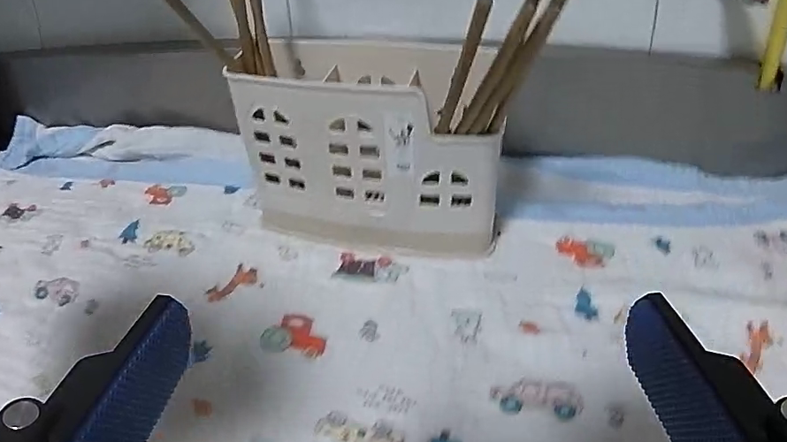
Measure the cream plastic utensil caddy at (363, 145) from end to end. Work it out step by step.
True size: about 18.8 cm
Endpoints: (243, 140), (500, 152)
Apparent size = sqrt((500 - 243)^2 + (152 - 140)^2) = 257 px
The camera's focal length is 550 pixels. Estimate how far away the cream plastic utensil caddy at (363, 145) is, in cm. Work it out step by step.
Distance = focal length * true size / apparent size = 550 * 18.8 / 257 = 40.2 cm
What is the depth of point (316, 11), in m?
0.483
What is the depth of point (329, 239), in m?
0.423
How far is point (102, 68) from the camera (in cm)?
51.5
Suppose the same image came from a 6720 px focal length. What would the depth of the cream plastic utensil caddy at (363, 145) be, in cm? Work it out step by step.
Distance = focal length * true size / apparent size = 6720 * 18.8 / 257 = 491.6 cm
